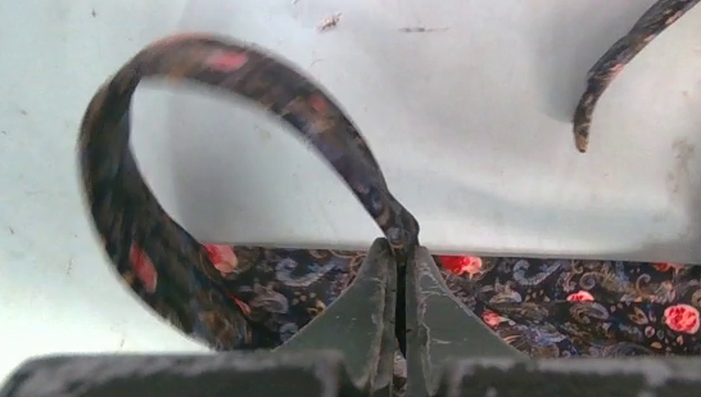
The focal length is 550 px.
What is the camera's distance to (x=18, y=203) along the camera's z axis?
0.596ft

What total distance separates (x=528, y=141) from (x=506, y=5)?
0.170ft

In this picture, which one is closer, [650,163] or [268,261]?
[268,261]

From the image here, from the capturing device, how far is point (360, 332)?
89 mm

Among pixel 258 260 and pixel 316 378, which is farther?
pixel 258 260

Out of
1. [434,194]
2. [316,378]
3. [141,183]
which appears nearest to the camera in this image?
[316,378]

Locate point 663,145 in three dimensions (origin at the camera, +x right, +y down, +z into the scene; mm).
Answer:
(129, -22, 214)

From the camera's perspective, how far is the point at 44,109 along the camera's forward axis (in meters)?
0.18

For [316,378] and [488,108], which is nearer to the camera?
[316,378]

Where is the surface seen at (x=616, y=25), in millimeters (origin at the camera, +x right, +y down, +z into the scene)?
(106, -69, 209)

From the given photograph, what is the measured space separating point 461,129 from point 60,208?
136 millimetres

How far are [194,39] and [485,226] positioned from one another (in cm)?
12.1

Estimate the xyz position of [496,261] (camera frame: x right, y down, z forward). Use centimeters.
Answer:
(5.5, 2.4, 20.4)

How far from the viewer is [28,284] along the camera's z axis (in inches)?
7.21

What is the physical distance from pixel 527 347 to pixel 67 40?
0.19 meters

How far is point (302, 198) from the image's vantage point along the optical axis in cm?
19.4

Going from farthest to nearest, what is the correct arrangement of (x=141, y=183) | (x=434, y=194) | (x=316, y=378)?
(x=434, y=194) → (x=141, y=183) → (x=316, y=378)

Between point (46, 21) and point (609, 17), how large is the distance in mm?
199

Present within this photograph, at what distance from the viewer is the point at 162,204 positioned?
0.19m

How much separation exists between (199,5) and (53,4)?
43mm

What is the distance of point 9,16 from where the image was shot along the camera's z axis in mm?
179

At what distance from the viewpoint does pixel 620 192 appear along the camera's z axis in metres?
0.21

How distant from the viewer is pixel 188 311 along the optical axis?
17.3 cm
